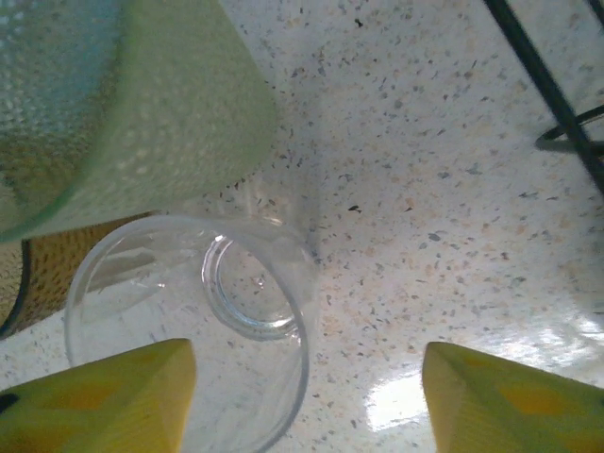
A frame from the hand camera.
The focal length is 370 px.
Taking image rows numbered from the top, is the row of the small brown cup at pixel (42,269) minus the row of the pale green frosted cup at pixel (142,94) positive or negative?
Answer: positive
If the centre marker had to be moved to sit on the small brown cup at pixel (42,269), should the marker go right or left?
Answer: left
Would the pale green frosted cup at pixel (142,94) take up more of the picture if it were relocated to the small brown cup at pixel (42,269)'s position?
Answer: no
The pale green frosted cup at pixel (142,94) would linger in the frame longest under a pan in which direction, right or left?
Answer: left
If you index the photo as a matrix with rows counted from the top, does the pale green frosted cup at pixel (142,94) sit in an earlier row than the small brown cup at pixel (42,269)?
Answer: yes
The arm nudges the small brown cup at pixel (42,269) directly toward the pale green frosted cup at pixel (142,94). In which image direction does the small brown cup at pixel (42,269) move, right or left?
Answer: right
